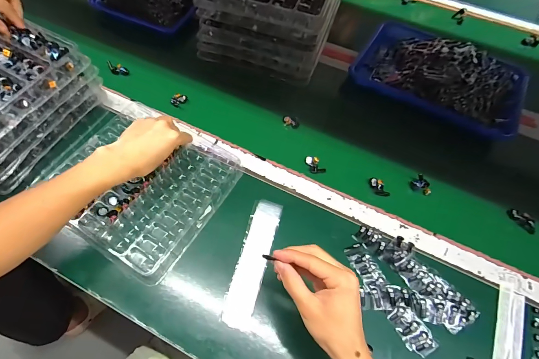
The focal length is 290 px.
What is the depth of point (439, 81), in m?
0.583
